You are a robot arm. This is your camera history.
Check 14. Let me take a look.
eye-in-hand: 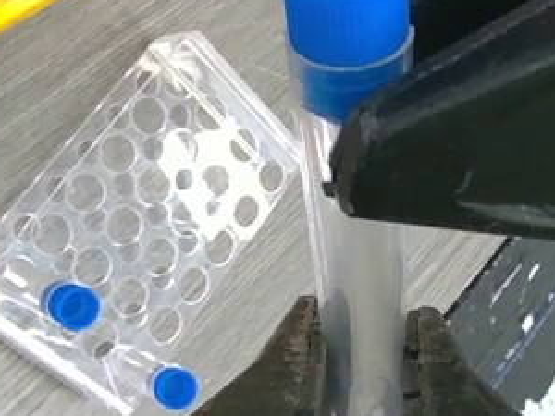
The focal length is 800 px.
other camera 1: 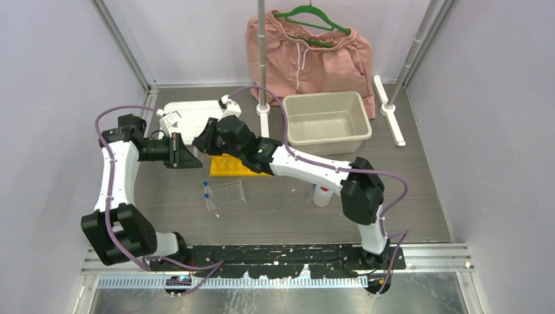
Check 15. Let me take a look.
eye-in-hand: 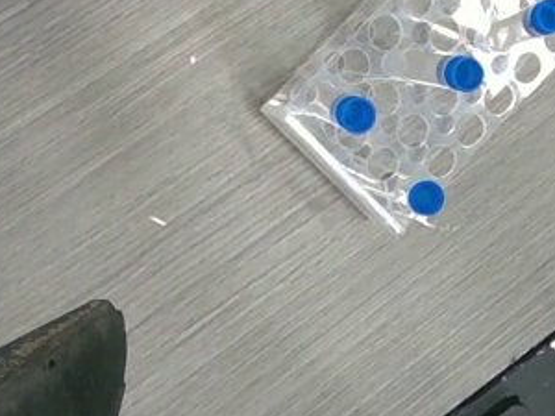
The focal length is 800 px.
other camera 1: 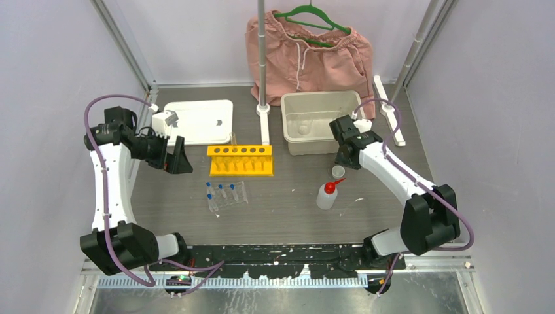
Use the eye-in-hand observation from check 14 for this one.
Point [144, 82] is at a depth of 13.3 inches.
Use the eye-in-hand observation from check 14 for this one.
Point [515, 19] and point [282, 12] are 12.4 inches apart.
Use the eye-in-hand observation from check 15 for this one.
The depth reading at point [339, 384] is 15.2 inches.
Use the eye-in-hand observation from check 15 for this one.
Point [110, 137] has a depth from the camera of 13.4 inches.
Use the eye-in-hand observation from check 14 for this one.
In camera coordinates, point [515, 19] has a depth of 3.0 inches.
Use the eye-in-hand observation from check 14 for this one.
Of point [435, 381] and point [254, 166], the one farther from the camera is point [254, 166].
